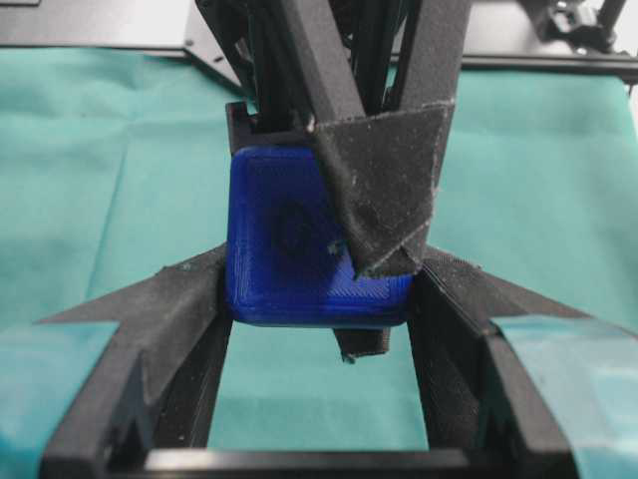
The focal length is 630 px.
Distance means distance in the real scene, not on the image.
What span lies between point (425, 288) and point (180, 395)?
0.184 feet

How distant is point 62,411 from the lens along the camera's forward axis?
86 mm

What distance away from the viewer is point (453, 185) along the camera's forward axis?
21.07 inches

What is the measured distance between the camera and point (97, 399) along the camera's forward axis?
8.7 centimetres

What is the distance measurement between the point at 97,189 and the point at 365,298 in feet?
1.358

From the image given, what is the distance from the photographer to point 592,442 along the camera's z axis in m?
0.081

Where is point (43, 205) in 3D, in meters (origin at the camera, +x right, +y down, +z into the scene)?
(-0.212, -0.025, 0.508)

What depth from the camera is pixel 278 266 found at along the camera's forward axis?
0.153 metres

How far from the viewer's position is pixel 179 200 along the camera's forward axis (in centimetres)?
51.5

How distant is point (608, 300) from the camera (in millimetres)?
471

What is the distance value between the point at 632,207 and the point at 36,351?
0.536 meters

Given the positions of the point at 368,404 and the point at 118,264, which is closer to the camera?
the point at 368,404

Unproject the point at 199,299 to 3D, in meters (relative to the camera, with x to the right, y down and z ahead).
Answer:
(-0.022, 0.013, 0.129)

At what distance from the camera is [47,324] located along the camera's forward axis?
0.099 meters

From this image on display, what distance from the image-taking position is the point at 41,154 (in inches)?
21.30

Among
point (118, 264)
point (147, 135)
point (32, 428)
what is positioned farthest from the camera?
point (147, 135)

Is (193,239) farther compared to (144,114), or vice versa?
(144,114)

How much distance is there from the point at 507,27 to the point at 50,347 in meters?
0.678

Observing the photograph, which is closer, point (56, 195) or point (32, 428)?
point (32, 428)

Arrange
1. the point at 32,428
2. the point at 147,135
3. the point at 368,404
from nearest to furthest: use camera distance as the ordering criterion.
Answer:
the point at 32,428, the point at 368,404, the point at 147,135

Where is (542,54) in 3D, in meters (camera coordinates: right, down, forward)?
(0.237, -0.183, 0.637)

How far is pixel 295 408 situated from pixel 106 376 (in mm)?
338

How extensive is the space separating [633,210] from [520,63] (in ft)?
0.619
